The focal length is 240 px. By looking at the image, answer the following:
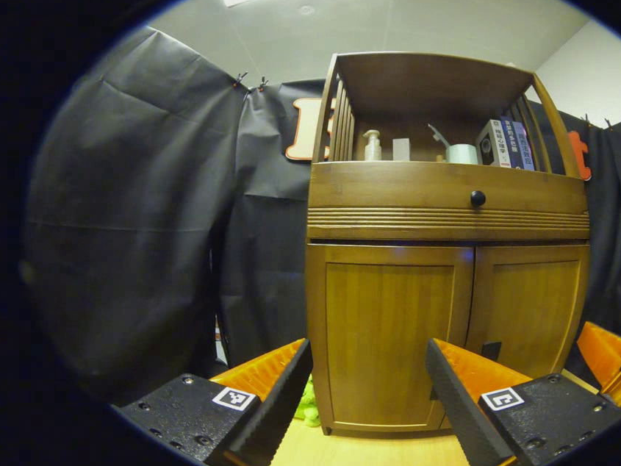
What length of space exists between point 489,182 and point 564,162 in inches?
9.84

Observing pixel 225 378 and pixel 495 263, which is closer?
pixel 225 378

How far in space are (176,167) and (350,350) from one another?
0.653 metres

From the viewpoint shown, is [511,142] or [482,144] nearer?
[511,142]

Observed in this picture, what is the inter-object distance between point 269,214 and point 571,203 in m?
0.802

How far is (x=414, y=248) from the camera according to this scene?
0.314 m

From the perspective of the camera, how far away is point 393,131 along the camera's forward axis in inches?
28.14

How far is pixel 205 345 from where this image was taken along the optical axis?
24.57 inches

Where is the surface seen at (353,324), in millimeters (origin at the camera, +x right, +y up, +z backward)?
(62, -165, -342)

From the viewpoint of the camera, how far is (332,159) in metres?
0.511

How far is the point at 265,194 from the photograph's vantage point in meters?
0.776

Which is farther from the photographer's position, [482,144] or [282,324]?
[282,324]

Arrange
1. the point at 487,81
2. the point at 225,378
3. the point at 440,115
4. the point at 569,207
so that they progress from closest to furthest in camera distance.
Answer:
the point at 225,378, the point at 569,207, the point at 487,81, the point at 440,115

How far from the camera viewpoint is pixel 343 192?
1.185ft

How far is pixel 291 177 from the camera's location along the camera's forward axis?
0.805m

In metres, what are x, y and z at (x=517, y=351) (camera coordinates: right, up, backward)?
(0.348, -0.252, -0.245)

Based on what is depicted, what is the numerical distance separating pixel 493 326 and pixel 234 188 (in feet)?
2.612

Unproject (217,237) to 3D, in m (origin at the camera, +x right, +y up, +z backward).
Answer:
(-0.286, -0.013, -0.682)

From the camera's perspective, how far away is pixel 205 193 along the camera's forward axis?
64.2 cm

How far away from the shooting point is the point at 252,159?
0.816 metres

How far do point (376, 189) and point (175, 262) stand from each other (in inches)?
19.96

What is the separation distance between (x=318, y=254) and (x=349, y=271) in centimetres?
5.6

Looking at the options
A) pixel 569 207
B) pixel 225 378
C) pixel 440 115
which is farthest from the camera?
pixel 440 115
